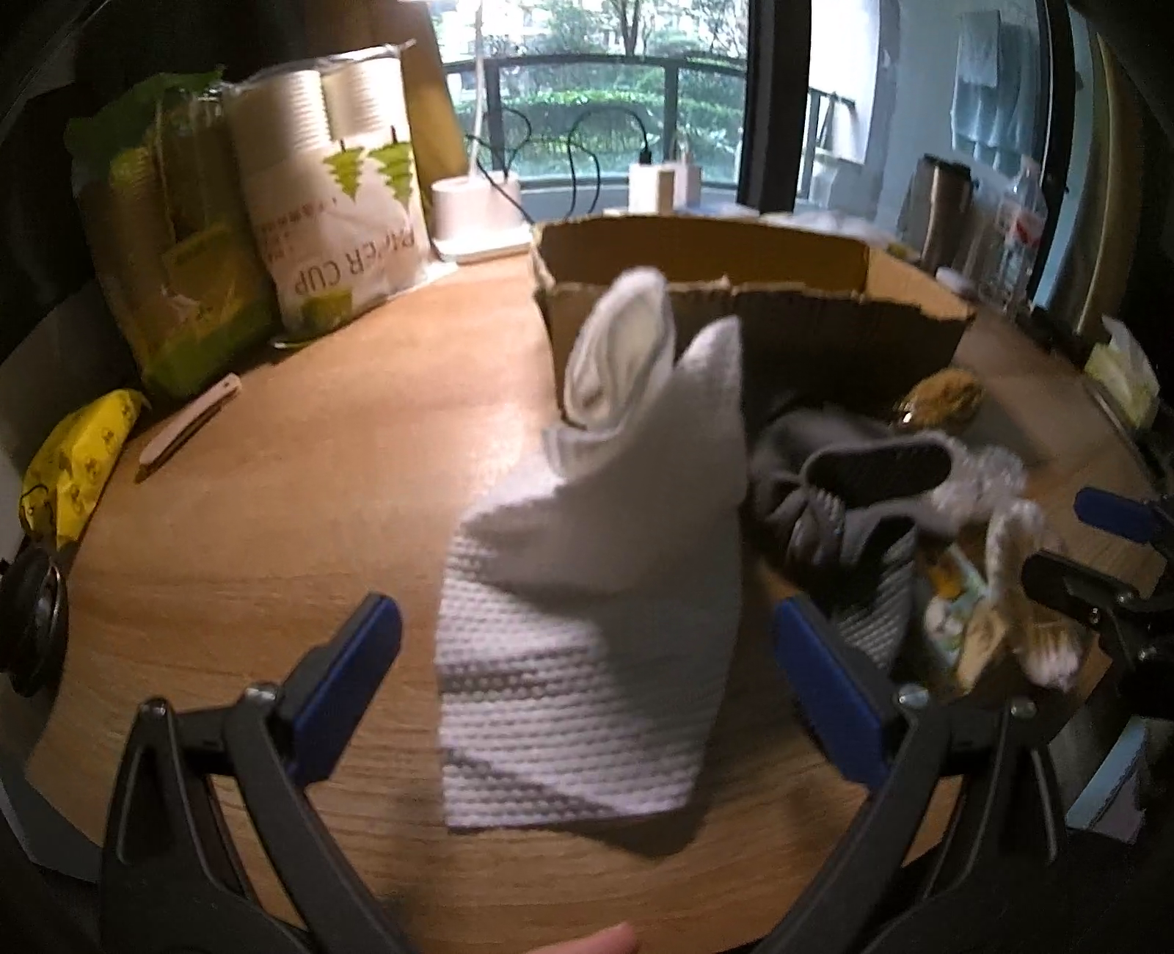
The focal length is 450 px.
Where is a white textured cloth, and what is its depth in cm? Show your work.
Position in the image: (593, 597)
Endpoints: (451, 544), (740, 557)
Size in pixels = √((740 - 451)² + (557 - 544)²) = 289 px
Real size ≈ 10.6 cm
Depth = focal length × real size / size in pixels = 450 × 10.6 / 289 = 16.5 cm
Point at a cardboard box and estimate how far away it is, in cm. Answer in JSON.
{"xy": [841, 323], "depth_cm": 18.2}
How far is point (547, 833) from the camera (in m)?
0.099
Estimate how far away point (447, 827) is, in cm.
9.8
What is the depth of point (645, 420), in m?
0.131
